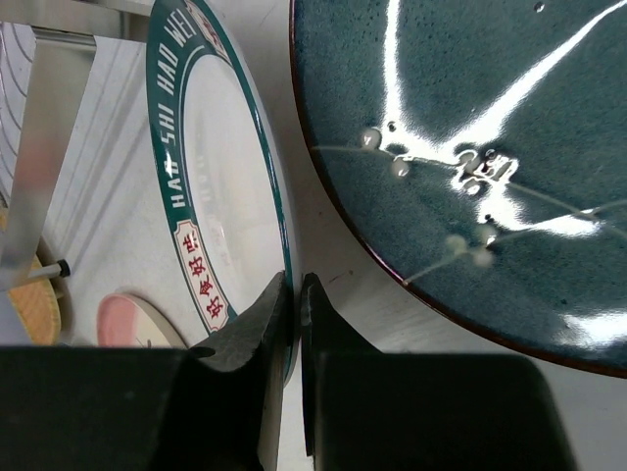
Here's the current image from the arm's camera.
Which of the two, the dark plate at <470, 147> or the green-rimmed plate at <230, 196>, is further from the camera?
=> green-rimmed plate
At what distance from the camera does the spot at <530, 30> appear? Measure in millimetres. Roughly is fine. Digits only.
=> 122
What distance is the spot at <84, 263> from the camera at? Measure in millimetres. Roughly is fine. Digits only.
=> 446
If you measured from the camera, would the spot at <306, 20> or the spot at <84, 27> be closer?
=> spot at <306, 20>
